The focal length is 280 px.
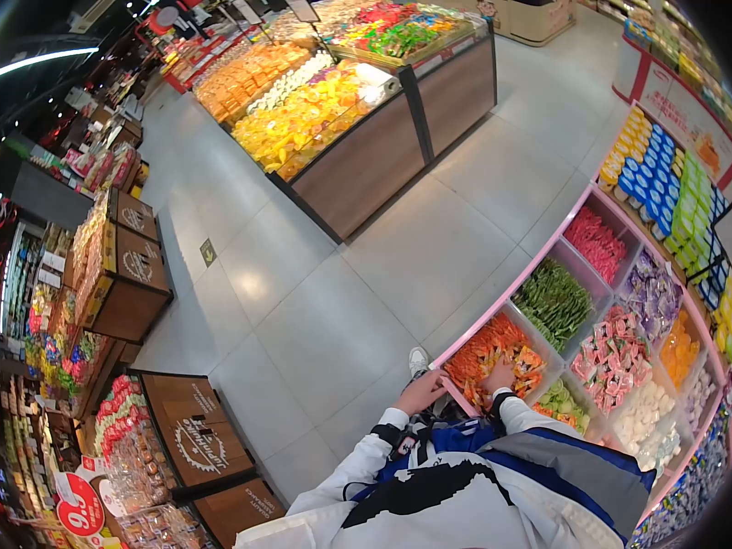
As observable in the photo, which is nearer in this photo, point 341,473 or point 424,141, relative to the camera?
point 341,473

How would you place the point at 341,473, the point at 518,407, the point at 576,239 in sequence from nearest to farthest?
1. the point at 341,473
2. the point at 518,407
3. the point at 576,239

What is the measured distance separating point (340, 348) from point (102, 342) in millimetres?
2412

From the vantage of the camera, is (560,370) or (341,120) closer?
(560,370)

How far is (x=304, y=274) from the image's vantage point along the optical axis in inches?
72.59

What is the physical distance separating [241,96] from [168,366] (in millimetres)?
2257

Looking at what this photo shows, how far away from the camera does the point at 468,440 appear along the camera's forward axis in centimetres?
42.2

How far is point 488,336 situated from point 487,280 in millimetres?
833

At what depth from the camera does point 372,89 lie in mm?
1069

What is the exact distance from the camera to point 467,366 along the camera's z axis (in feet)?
2.346

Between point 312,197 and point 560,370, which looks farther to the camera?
point 312,197

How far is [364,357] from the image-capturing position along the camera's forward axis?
1.499 m

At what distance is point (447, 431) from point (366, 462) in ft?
0.523

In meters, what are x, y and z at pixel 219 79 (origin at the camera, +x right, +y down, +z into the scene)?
(-1.062, -1.460, 1.498)

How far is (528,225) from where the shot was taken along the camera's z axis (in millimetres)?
1443

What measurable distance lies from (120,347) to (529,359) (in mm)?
3252

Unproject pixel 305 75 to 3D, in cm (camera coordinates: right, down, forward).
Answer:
(-33.7, -117.3, 131.9)

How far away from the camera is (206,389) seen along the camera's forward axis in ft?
5.162

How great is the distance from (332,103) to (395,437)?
1.343 meters

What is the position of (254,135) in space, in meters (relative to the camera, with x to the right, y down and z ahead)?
(-0.587, -0.751, 1.295)

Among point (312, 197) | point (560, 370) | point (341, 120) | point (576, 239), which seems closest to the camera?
point (560, 370)

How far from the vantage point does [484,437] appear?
421mm

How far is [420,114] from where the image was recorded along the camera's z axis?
1269 millimetres
